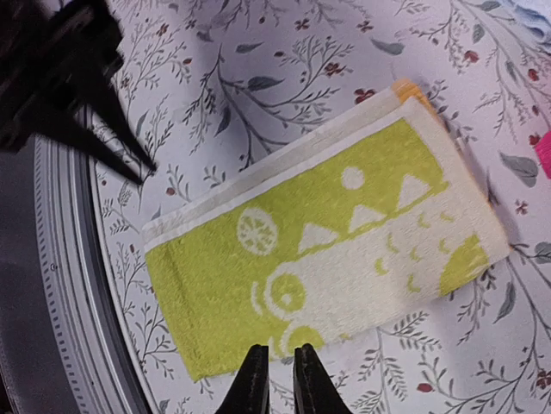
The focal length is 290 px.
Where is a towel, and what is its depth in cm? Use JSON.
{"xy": [377, 224], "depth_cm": 16.8}
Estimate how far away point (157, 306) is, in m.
0.234
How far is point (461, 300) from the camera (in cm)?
15.3
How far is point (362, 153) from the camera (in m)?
0.176
